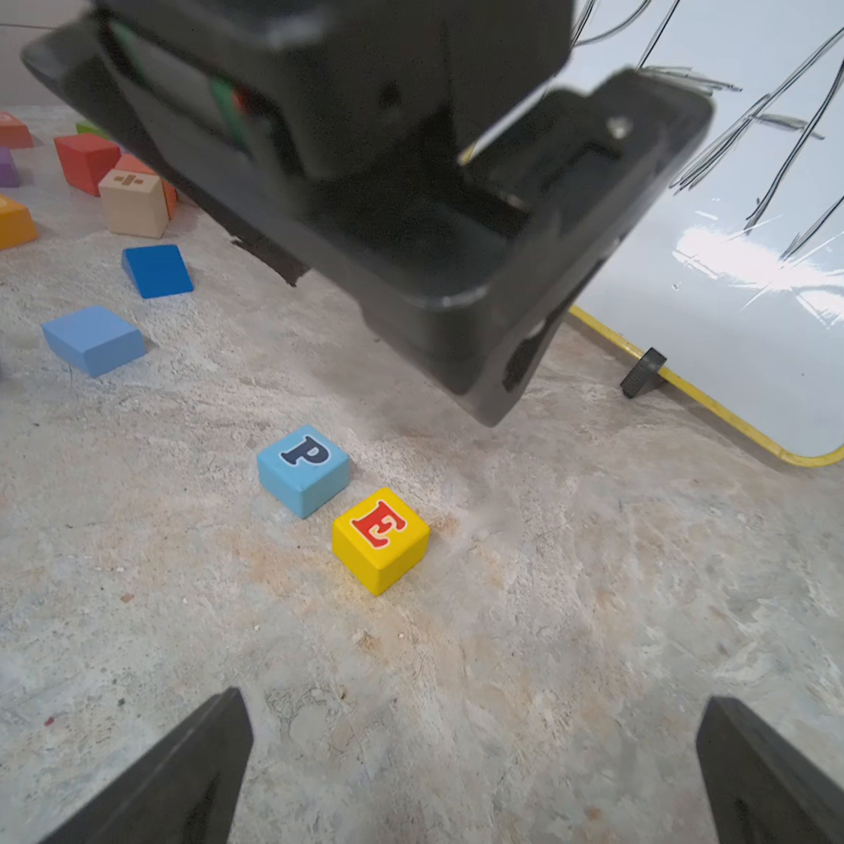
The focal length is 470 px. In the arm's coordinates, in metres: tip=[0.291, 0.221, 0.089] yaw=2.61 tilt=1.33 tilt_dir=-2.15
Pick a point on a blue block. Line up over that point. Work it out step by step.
Blue block: pixel (302, 464)
Going straight down, the gripper lands at: (422, 830)
Offset right in the picture ≈ -0.066 m
Offset up in the picture ≈ 0.114 m
Picture right, in the arm's axes = (cos(yaw), sin(yaw)) = (cos(2.61), sin(2.61)) = (-0.862, 0.507)
Picture up, in the arm's axes = (-sin(yaw), cos(yaw)) = (-0.507, -0.862)
Move = offset right × picture right + offset up × picture up = -0.066 × (-0.862, 0.507) + 0.114 × (-0.507, -0.862) = (-0.001, -0.132) m
New position = tip + move = (0.291, 0.221) + (-0.001, -0.132) = (0.290, 0.089) m
Length of the move = √((-0.001)² + (-0.132)²) = 0.132 m
Lined up already (within 0.02 m)? 0.132 ≥ 0.02, so no
